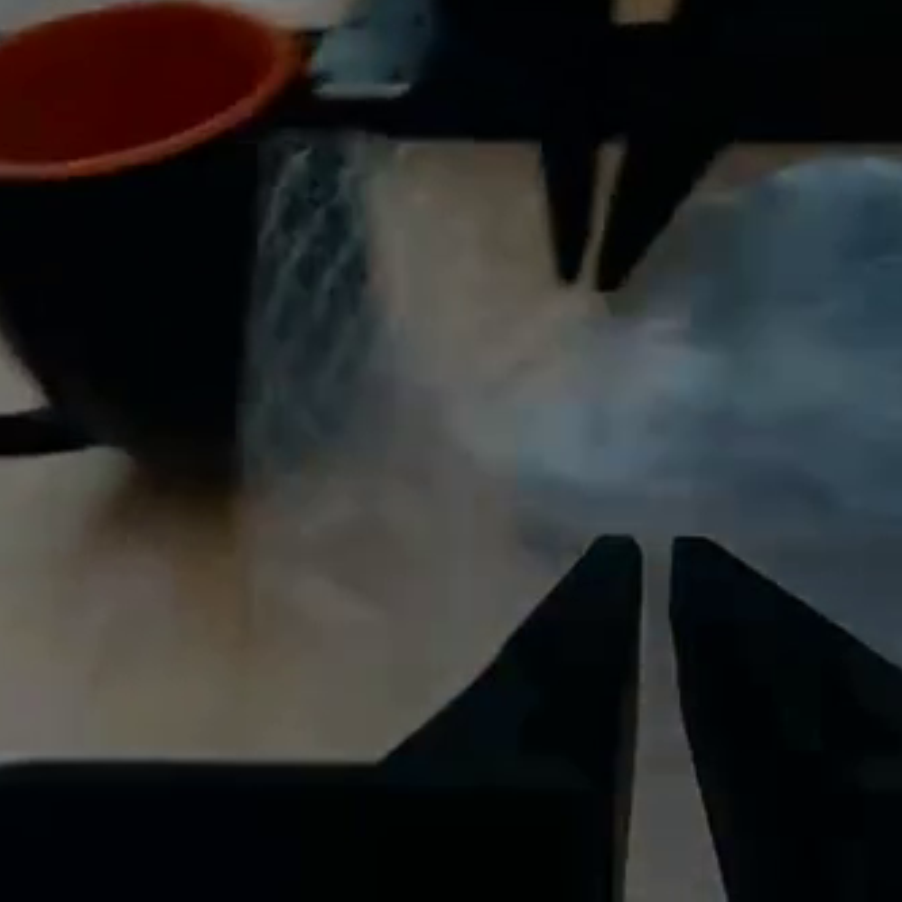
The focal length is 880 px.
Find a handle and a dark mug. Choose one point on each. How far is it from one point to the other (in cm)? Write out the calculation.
Handle: at (28, 432), depth: about 23.3 cm
Dark mug: at (93, 120), depth: about 23.5 cm
Gap across the image: about 8.6 cm
Depth gap = 23.5 - 23.3 = 0.2 cm
Straight-line distance = sqrt(gap across the image^2 + depth gap^2) = sqrt(8.6^2 + 0.2^2) = 8.6 cm
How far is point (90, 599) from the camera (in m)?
0.235
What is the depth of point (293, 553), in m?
0.243
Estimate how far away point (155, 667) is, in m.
0.221
